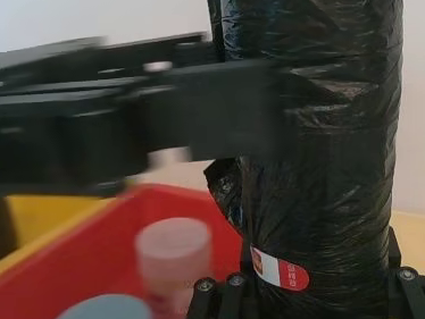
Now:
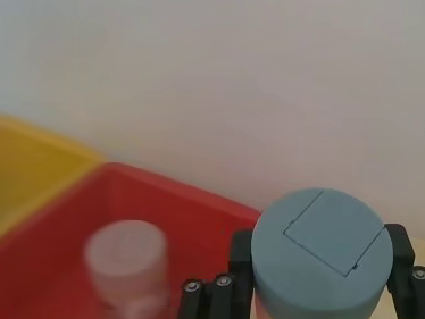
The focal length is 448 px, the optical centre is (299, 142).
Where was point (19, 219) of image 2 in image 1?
[70, 229]
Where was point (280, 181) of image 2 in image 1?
hidden
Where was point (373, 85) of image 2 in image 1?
hidden
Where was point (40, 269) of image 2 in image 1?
[87, 280]
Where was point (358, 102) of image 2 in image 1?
hidden
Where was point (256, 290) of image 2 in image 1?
on the gripper
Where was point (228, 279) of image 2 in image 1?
on the gripper
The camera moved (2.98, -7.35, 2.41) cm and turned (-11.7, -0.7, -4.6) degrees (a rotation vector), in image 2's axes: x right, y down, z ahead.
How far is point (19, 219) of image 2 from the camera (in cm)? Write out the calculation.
Match in image 1: (70, 229)
Lens distortion: small
With the camera's turn undone = (70, 229) rotated by (11.7, 0.7, 4.6) degrees = (78, 118)
Shift in y = 118 − 219 = -101 px
Pixels from centre = 118 − 142 = -24 px
Depth = (focal length × move down − pixels from centre × move ahead) / shift = (448 × (-7.35) − (-24) × 2.41) / (-101) = (-3292.8 − (-57.84)) / (-101) = -3234.96 / (-101) = 32.0 cm
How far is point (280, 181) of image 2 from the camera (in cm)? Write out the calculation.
Match in image 1: hidden, so can't triangulate
Depth by eye ≈ 43.9 cm
